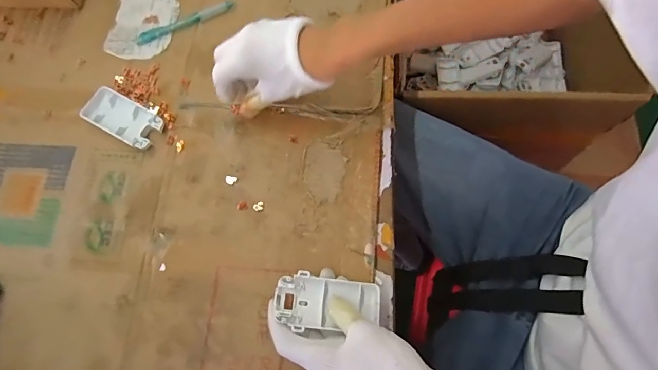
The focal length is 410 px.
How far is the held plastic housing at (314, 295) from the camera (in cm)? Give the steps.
Edge pixels: (272, 300), (380, 300)
Real span ≈ 10.0 cm
Span in the image = 380 − 272 = 108 px
Depth = focal length × real span / span in the image = 410 × 10.0 / 108 = 38.0 cm
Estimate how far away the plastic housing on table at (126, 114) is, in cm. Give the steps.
Edge pixels: (93, 94), (160, 133)
Real span ≈ 9.0 cm
Span in the image = √((160 − 93)² + (133 − 94)²) = 78 px
Depth = focal length × real span / span in the image = 410 × 9.0 / 78 = 47.3 cm
